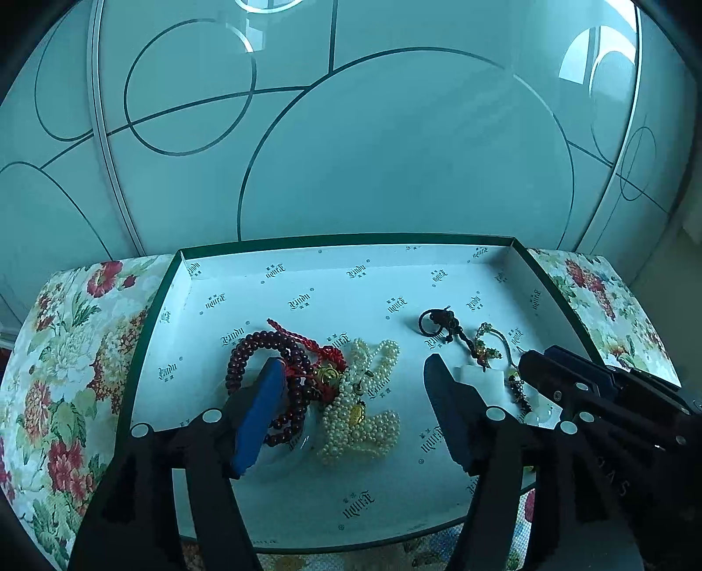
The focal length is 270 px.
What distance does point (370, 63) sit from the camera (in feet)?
0.575

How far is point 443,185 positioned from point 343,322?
7.76 inches

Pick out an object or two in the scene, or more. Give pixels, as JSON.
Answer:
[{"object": "frosted glass wall", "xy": [373, 154]}, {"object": "pearl necklace", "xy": [370, 432]}, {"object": "dark red bead bracelet", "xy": [248, 350]}, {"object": "floral cloth", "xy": [66, 352]}]

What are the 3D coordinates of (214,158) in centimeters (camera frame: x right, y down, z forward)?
(-14.1, -13.7, 22.1)

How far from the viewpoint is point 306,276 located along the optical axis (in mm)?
229

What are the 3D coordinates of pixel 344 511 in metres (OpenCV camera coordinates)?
(-0.005, 0.115, 0.108)

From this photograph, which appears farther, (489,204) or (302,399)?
(489,204)

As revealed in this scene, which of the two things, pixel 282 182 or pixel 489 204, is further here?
pixel 489 204

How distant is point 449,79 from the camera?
0.616 ft

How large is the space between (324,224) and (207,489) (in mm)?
282

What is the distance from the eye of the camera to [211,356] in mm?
168

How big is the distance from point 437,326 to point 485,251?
10.9 centimetres

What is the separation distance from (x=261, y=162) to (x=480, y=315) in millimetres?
251

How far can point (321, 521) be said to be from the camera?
103 mm

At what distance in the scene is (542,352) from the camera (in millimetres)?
186

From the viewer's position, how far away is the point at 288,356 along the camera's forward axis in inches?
6.12

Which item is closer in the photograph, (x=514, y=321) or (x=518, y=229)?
(x=514, y=321)

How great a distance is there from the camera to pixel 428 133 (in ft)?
0.758
